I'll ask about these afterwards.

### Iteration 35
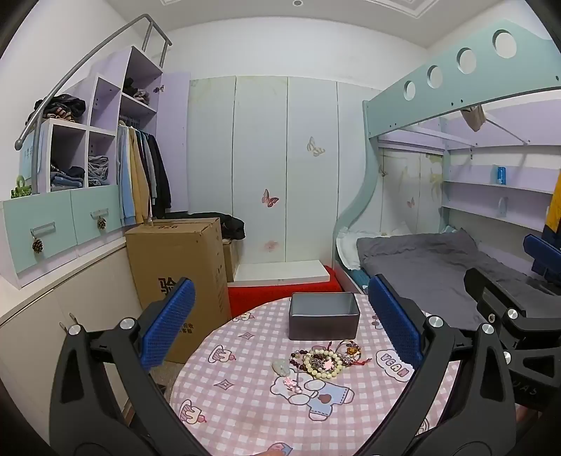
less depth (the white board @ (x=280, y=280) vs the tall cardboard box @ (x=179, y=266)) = the tall cardboard box
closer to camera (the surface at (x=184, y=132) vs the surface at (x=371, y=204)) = the surface at (x=184, y=132)
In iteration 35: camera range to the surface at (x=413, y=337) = 6 cm

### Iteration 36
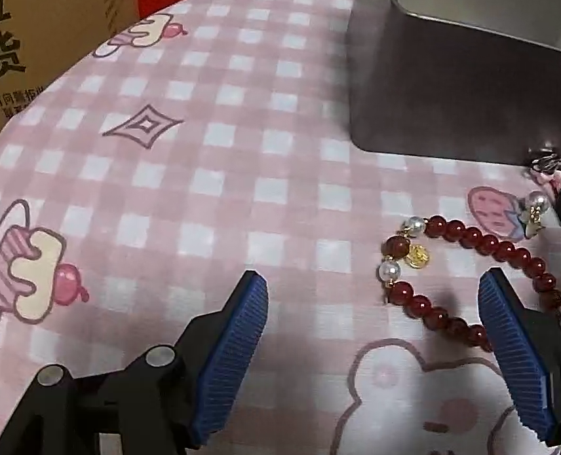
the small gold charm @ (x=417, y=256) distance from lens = 14 cm
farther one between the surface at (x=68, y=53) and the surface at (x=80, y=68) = the surface at (x=68, y=53)
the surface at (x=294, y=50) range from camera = 20 cm
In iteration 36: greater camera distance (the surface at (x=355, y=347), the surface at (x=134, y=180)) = the surface at (x=134, y=180)

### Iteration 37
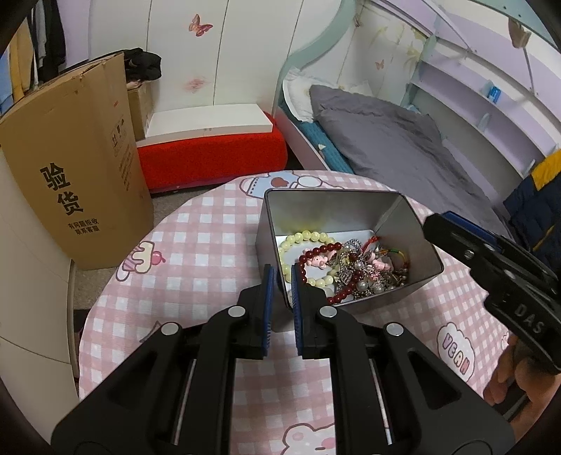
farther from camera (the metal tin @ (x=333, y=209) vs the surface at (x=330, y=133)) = the surface at (x=330, y=133)
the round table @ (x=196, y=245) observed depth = 19 cm
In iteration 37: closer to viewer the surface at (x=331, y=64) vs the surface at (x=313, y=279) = the surface at (x=313, y=279)
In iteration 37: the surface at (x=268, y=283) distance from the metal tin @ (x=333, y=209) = 11 cm
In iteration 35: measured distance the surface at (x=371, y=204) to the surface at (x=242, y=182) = 102 cm
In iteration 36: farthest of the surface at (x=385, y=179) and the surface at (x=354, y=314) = the surface at (x=385, y=179)
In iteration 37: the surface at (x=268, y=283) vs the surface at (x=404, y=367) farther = the surface at (x=268, y=283)
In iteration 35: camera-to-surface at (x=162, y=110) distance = 131 cm
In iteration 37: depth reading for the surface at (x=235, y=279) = 18 cm
